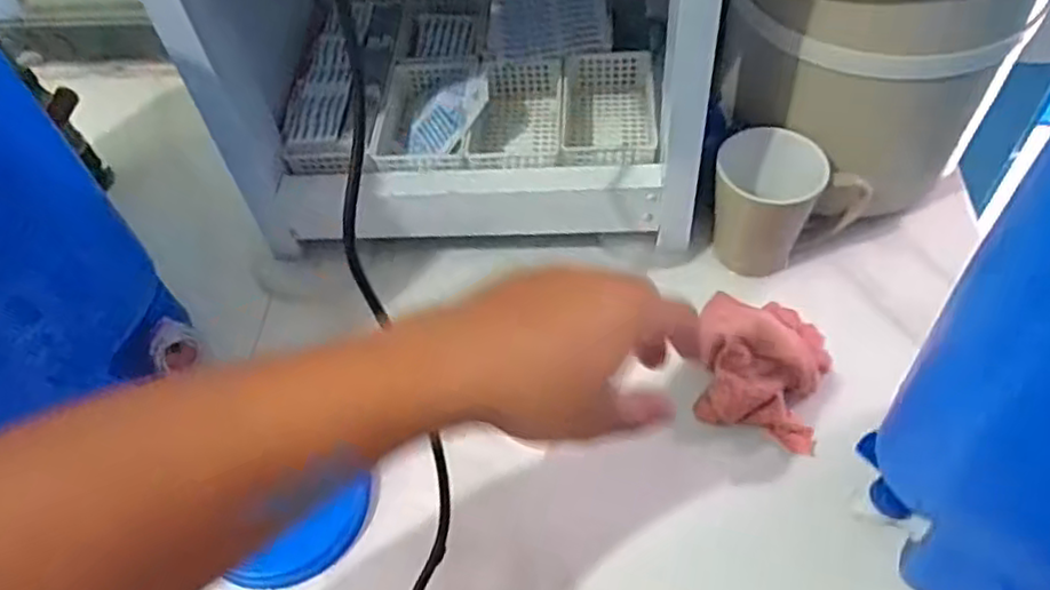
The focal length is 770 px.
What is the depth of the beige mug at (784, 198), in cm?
60.4
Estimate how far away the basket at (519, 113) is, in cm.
65.2
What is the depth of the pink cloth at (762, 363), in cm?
56.3
